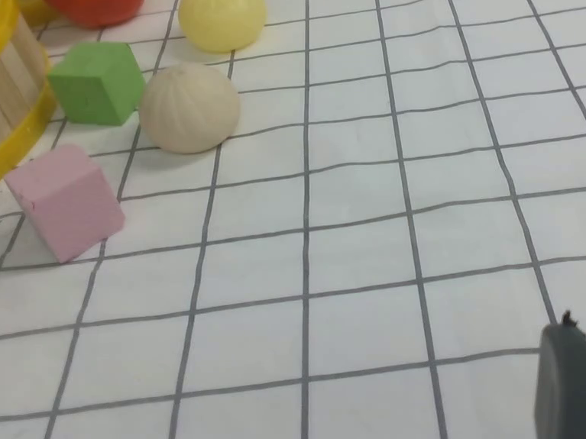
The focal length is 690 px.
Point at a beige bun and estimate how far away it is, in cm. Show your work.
Location: (189, 108)
Edges: (139, 108), (241, 108)
Apparent span = 241 - 139 = 102 px
Real span ~ 5.2 cm
Depth = focal length * real span / apparent span = 690 * 5.2 / 102 = 35.2 cm
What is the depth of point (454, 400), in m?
0.246
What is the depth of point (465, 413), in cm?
24.2
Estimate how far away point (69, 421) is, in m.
0.262
